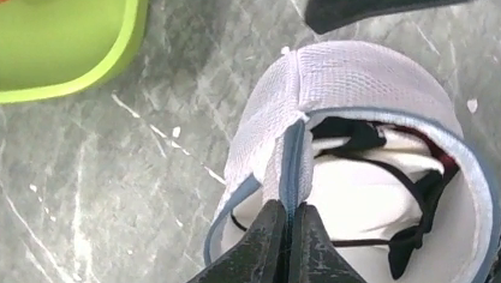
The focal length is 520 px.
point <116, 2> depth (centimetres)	45.2
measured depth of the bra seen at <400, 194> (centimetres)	30.5
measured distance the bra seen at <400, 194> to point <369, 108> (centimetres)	9.3
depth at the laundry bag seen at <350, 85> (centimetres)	24.9
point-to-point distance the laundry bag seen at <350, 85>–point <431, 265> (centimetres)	13.0
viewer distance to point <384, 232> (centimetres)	32.1
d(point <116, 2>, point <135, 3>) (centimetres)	9.3
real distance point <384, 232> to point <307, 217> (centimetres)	21.5
